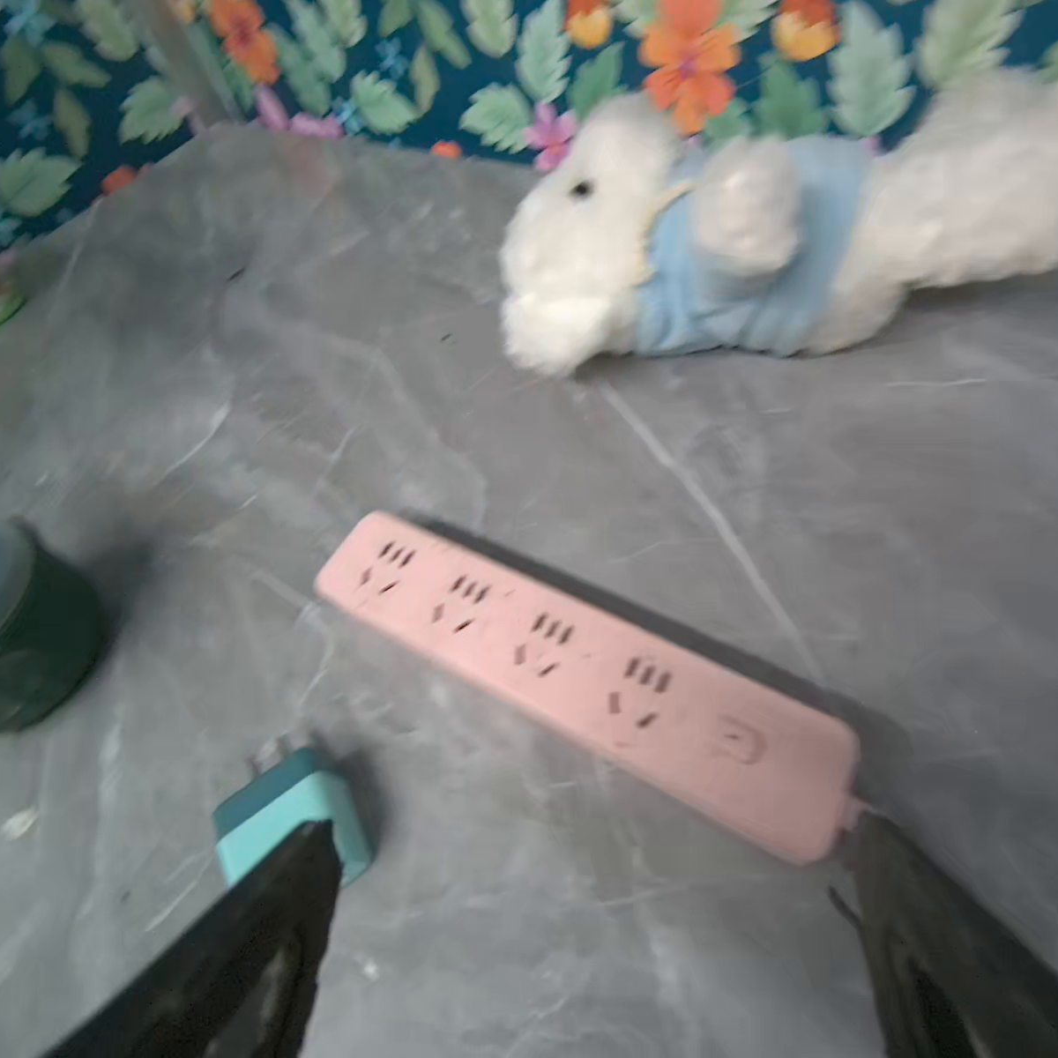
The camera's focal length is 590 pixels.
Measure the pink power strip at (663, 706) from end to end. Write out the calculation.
True size ≈ 23.3 cm
Endpoints: (351, 533), (851, 811)
Apparent size = √((851 - 351)² + (811 - 533)²) = 572 px
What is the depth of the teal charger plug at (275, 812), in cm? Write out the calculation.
True size ≈ 5.2 cm
Endpoints: (213, 812), (357, 812)
Apparent size = 357 - 213 = 144 px
Distance = focal length × true size / apparent size = 590 × 5.2 / 144 = 21.3 cm
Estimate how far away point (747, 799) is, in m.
0.191
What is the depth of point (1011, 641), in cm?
23.5
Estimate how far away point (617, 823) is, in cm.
22.3
